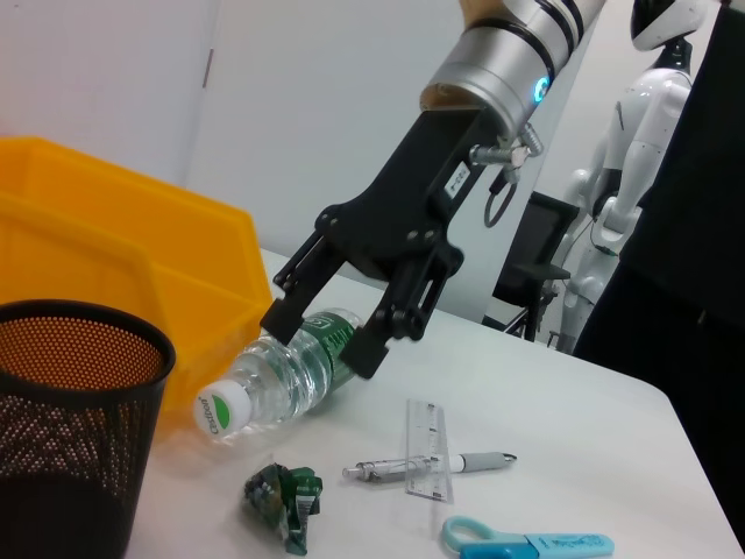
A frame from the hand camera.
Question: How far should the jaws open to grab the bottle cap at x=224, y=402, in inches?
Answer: 1.3 inches

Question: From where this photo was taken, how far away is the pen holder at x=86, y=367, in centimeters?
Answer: 34.2 centimeters

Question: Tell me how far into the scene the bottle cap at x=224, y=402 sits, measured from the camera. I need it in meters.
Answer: 0.413 meters

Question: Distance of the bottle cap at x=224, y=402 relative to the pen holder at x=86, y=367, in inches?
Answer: 3.7 inches

